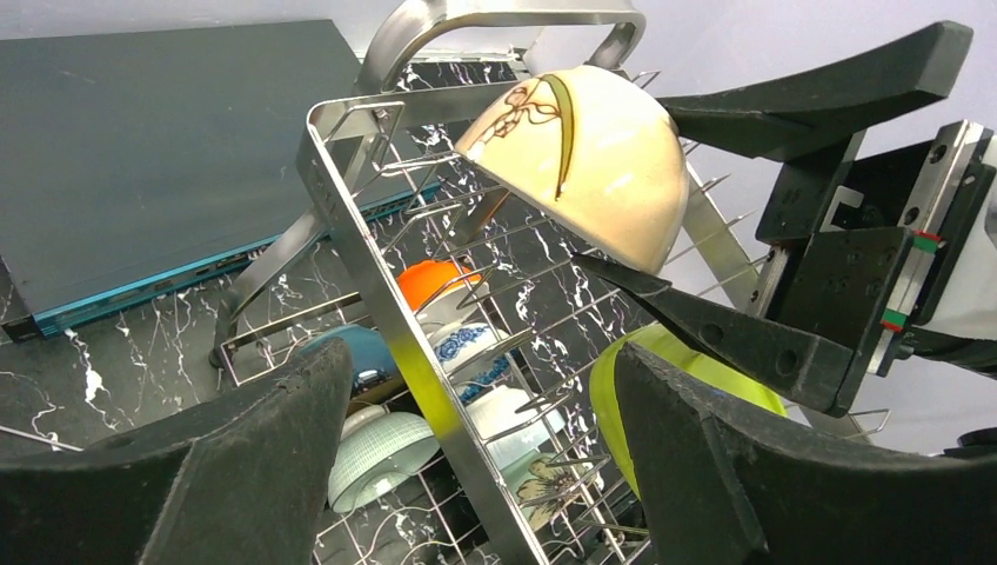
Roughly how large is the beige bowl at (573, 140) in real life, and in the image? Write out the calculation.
Actual span ≈ 8.9 cm
Edge pixels: (507, 93), (684, 211)
Apparent span = √((684 - 507)² + (211 - 93)²) = 213 px
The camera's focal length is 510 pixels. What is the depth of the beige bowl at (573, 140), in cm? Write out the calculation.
Depth = focal length × actual span / apparent span = 510 × 8.9 / 213 = 21.3 cm
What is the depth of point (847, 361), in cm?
14.9
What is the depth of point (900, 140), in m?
0.59
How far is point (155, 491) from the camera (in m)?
0.06
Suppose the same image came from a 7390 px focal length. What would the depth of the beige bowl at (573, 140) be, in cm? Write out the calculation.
Depth = focal length × actual span / apparent span = 7390 × 8.9 / 213 = 308.8 cm
